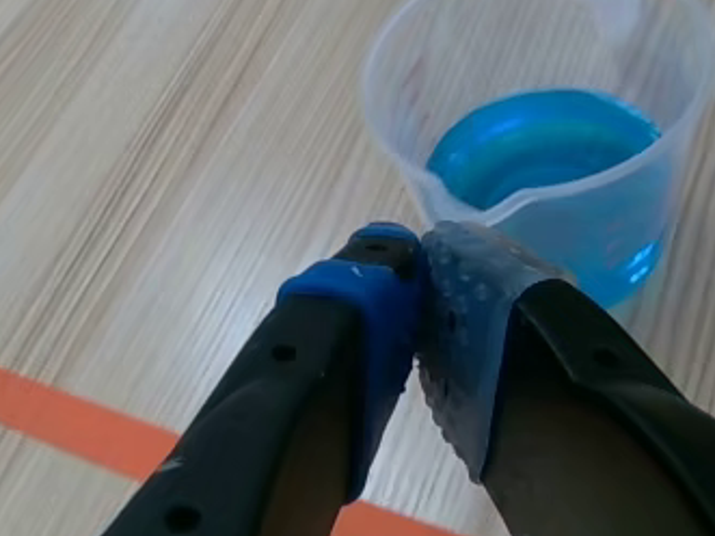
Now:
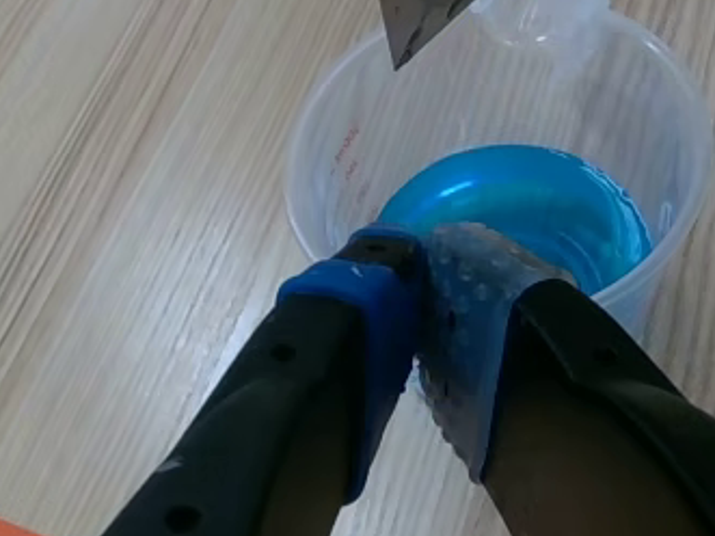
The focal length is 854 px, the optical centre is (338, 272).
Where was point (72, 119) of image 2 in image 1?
[169, 82]
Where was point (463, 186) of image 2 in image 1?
[514, 124]
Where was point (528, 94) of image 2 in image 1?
[570, 39]
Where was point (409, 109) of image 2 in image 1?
[467, 49]
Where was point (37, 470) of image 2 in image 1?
[132, 364]
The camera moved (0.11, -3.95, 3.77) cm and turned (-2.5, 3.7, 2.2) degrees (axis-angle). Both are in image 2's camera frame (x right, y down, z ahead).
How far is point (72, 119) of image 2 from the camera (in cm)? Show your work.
In image 1: (169, 82)
Lens distortion: small
Corrected for the turn = (169, 82) rotated by (2.5, -3.7, -2.2) degrees = (101, 47)
Shift in y = 47 − 119 = -72 px
Pixels from centre = 47 − 272 = -225 px
Depth = (focal length × move down − pixels from centre × move ahead) ÷ shift = (854 × (-3.95) − (-225) × 3.77) ÷ (-72) = (-3373.3 − (-848.25)) ÷ (-72) = -2525.05 ÷ (-72) = 35.1 cm
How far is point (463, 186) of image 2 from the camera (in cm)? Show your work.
In image 1: (514, 124)
Lens distortion: small
Corrected for the turn = (514, 124) rotated by (2.5, -3.7, -2.2) degrees = (452, 82)
Shift in y = 82 − 186 = -104 px
Pixels from centre = 82 − 272 = -190 px
Depth = (focal length × move down − pixels from centre × move ahead) ÷ shift = (854 × (-3.95) − (-190) × 3.77) ÷ (-104) = (-3373.3 − (-716.3)) ÷ (-104) = -2657 ÷ (-104) = 25.5 cm
